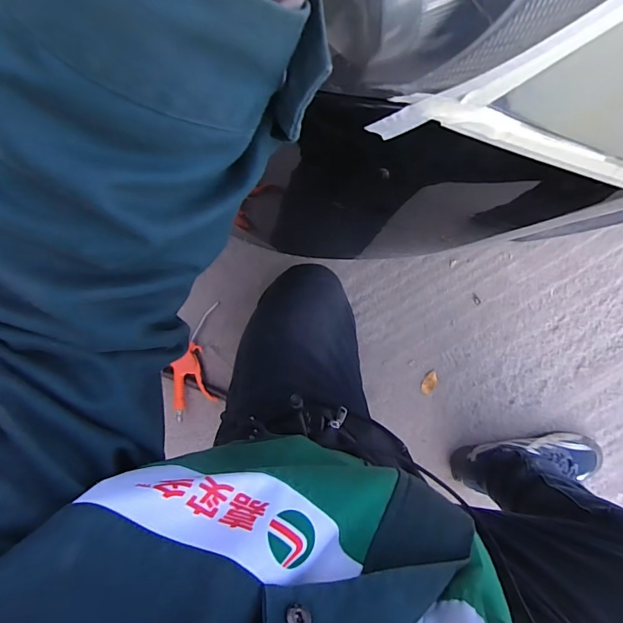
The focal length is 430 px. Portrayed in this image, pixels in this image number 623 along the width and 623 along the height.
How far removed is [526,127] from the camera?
24.6 centimetres

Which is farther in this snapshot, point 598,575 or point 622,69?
point 598,575

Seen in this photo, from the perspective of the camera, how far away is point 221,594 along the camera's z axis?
184 millimetres

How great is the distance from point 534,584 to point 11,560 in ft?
1.58

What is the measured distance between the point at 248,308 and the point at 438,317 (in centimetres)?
39.0

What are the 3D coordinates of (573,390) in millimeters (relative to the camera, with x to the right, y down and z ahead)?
(520, 157, 850)

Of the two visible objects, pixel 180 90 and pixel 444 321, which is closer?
pixel 180 90

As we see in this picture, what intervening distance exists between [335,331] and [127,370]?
481 millimetres

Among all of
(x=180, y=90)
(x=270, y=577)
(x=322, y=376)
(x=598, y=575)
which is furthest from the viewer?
(x=322, y=376)

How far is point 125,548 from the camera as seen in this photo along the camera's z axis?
188 millimetres

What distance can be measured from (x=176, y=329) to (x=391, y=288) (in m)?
0.65

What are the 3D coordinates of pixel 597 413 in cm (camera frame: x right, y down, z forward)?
(56.6, 20.3, 84.8)

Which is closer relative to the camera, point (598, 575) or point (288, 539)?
point (288, 539)

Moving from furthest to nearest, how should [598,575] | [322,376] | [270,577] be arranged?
[322,376], [598,575], [270,577]

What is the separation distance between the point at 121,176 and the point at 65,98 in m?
0.03

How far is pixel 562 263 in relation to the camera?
855 mm

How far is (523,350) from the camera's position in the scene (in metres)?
0.86

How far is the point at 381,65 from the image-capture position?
0.21 m

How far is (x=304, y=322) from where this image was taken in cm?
67.4

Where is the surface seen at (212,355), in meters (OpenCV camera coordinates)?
(-0.209, 0.093, 0.905)

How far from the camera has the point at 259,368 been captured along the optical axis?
25.29 inches

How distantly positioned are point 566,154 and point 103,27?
25.3cm

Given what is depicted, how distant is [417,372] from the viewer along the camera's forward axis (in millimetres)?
871
